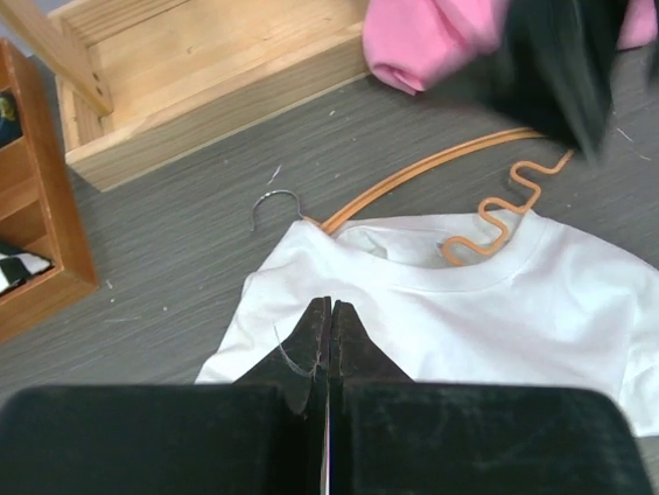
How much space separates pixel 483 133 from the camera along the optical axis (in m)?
0.417

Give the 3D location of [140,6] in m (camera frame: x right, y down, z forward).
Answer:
(-0.226, -0.288, 0.552)

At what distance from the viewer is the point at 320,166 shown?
0.437 metres

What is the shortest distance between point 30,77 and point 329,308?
0.581 meters

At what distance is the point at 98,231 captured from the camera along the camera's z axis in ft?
1.498

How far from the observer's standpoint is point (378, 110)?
0.450 metres

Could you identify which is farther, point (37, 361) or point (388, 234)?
point (37, 361)

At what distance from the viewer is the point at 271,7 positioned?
53.3cm

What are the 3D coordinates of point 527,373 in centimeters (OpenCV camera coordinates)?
(13.0, 8.2, 29.5)

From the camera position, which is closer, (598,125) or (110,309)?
(598,125)

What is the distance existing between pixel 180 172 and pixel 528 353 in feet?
1.182

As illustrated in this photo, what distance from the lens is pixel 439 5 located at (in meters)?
0.413

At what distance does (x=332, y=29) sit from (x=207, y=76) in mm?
147

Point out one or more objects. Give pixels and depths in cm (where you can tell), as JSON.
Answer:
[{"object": "orange hanger", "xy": [423, 167]}, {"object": "wavy bar", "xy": [504, 231], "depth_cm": 35.5}, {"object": "wire hook", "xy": [271, 194]}]

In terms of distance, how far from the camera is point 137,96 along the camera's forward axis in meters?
0.517

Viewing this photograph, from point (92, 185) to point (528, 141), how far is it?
0.419 m

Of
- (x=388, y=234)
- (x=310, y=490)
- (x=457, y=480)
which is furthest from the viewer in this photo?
(x=388, y=234)

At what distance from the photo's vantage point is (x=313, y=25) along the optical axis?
0.508 meters
